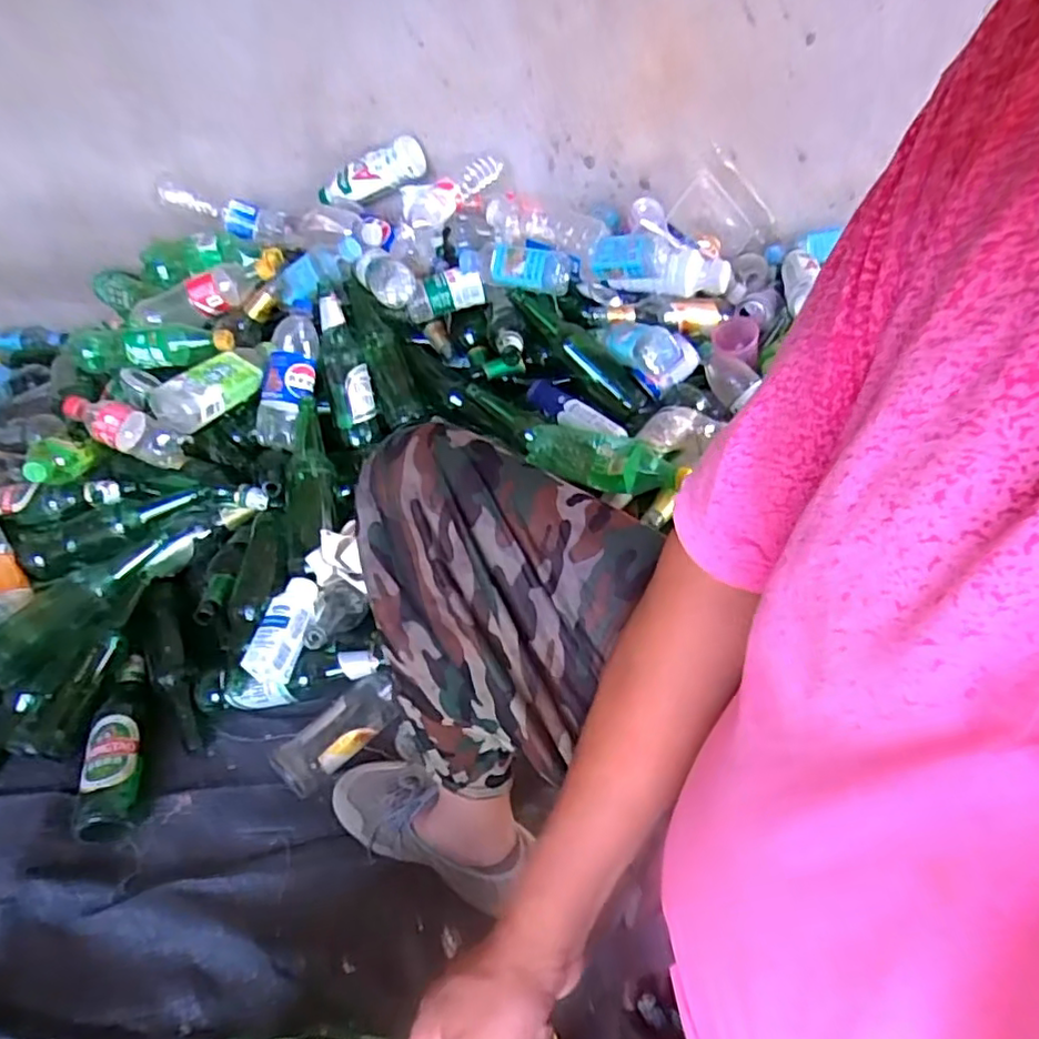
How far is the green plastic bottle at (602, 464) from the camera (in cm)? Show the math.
Edge pixels: (525, 446), (677, 475)
Real size: about 21.5 cm
Size in pixels = sqrt((677 - 525)^2 + (475 - 446)^2) = 155 px
Focal length: about 670 px
Distance from the camera = focal length * real size / size in pixels = 670 * 21.5 / 155 = 92.9 cm
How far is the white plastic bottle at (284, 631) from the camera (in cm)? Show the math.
Edge pixels: (303, 577), (259, 683)
Real size: about 14.9 cm
Size in pixels = sqrt((303 - 259)^2 + (683 - 577)^2) = 115 px
Distance from the camera = focal length * real size / size in pixels = 670 * 14.9 / 115 = 86.8 cm
